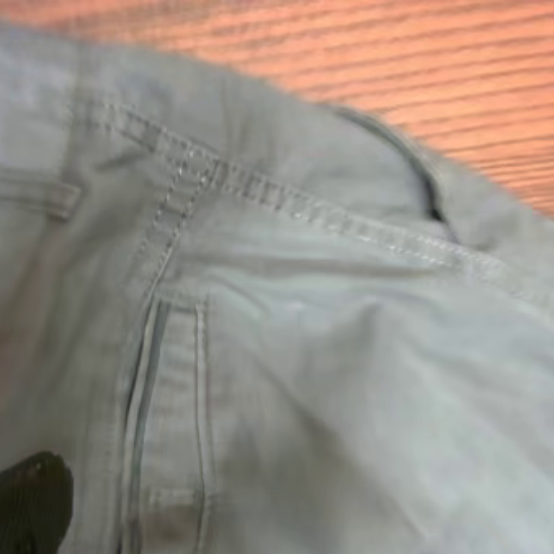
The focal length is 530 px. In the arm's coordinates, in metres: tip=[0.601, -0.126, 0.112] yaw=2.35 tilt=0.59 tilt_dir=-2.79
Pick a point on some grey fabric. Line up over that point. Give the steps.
Grey fabric: at (326, 357)
Spot straight below the gripper: (242, 404)
Gap right in the image ≈ 0.032 m
Gap up in the image ≈ 0.019 m
Image right, in the arm's axes = (cos(yaw), sin(yaw)) = (cos(2.35), sin(2.35)) = (-0.703, 0.711)
Image up, in the arm's axes = (-sin(yaw), cos(yaw)) = (-0.711, -0.703)
Move = gap right × image right + gap up × image up = 0.032 × (-0.703, 0.711) + 0.019 × (-0.711, -0.703) = (-0.036, 0.009) m
Target = tip + move = (0.601, -0.126) + (-0.036, 0.009) = (0.565, -0.117) m
Distance to move = √((-0.036)² + 0.009²) = 0.037 m
Lined up to begin with (within 0.02 m)? 0.037 ≥ 0.02, so no
